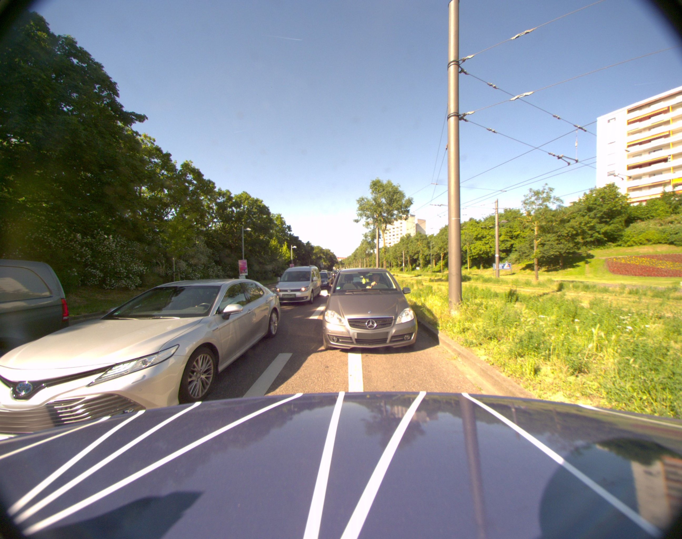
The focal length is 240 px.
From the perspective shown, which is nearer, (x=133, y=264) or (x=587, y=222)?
(x=133, y=264)

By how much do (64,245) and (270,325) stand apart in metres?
15.8

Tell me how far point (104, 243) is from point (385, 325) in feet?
62.8

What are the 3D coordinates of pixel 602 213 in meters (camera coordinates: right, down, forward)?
(37.37, -8.45, 34.44)

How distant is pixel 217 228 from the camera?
110 ft

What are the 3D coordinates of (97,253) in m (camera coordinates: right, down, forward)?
(-14.61, -1.12, 14.29)

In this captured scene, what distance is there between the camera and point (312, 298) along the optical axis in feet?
37.0

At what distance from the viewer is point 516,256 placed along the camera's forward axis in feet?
128

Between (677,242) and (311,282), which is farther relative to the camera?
(677,242)

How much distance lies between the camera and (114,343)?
2737 millimetres

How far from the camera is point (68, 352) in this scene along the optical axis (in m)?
2.61

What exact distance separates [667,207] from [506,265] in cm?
2545

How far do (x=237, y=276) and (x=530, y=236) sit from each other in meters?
41.0

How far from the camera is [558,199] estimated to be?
17630mm

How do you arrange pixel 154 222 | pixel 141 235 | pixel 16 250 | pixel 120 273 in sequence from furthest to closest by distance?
pixel 141 235, pixel 154 222, pixel 120 273, pixel 16 250

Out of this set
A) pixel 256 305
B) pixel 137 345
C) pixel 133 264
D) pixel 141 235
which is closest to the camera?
pixel 137 345

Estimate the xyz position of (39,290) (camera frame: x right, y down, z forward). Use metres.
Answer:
(-4.58, 0.28, 3.62)

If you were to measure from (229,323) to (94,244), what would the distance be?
1738cm

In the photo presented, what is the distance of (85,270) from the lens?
13.6 metres

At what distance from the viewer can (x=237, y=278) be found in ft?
95.5

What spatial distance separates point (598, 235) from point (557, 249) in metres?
9.95

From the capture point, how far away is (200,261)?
23294mm

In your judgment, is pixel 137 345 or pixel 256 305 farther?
pixel 256 305
